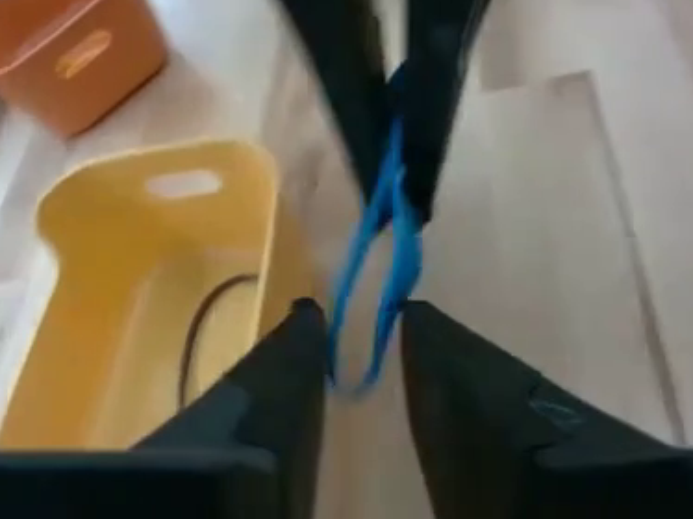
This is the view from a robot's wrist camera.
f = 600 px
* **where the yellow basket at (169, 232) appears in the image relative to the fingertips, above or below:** above
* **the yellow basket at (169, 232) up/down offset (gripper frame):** 3.4 cm down
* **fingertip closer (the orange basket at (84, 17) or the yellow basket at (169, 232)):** the yellow basket
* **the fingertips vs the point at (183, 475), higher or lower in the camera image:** higher
